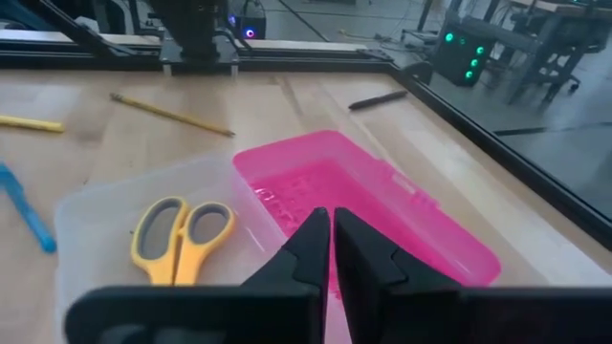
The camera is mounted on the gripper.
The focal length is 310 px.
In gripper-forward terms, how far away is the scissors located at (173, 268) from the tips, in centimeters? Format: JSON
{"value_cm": 8.4}
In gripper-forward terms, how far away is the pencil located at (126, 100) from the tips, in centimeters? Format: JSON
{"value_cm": 32.4}
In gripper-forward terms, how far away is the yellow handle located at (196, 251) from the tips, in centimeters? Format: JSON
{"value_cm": 9.6}
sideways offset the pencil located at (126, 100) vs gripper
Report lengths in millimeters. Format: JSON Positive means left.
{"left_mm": 249}
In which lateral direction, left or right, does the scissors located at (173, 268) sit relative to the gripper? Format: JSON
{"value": "left"}
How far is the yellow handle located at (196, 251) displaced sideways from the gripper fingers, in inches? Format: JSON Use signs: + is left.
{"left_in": 3.5}
